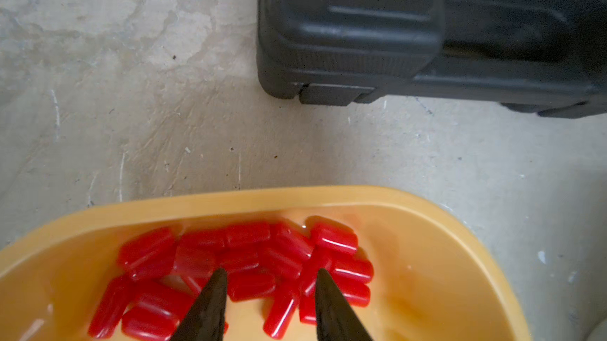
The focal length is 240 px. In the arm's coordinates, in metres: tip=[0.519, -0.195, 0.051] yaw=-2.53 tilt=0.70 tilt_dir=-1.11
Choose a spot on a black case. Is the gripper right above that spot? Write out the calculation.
Black case: at (473, 21)
Going straight down, the gripper lands at: (269, 273)
Error right in the picture ≈ 0.108 m
Error up in the picture ≈ 0.119 m
Picture right, in the arm's axes = (cos(yaw), sin(yaw)) = (cos(-2.53), sin(-2.53)) = (-0.819, -0.574)
Picture up, in the arm's axes = (-sin(yaw), cos(yaw)) = (0.574, -0.819)
Move = error right × picture right + error up × picture up = 0.108 × (-0.819, -0.574) + 0.119 × (0.574, -0.819) = (-0.020, -0.159) m
Target = tip + move = (0.519, -0.195) + (-0.020, -0.159) = (0.499, -0.354) m
Distance to move = √((-0.020)² + (-0.159)²) = 0.160 m
Lined up (within 0.02 m)? 0.160 ≥ 0.02, so no
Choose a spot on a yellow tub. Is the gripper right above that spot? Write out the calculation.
Yellow tub: at (443, 313)
Going straight down, the gripper lands at: (269, 273)
Error right in the picture ≈ 0.064 m
Error up in the picture ≈ -0.010 m
Picture right, in the arm's axes = (cos(yaw), sin(yaw)) = (cos(-2.53), sin(-2.53)) = (-0.819, -0.574)
Picture up, in the arm's axes = (-sin(yaw), cos(yaw)) = (0.574, -0.819)
Move = error right × picture right + error up × picture up = 0.064 × (-0.819, -0.574) + (-0.010) × (0.574, -0.819) = (-0.058, -0.029) m
Target = tip + move = (0.519, -0.195) + (-0.058, -0.029) = (0.461, -0.224) m
Distance to move = √((-0.058)² + (-0.029)²) = 0.065 m
Lined up (within 0.02 m)? 0.065 ≥ 0.02, so no
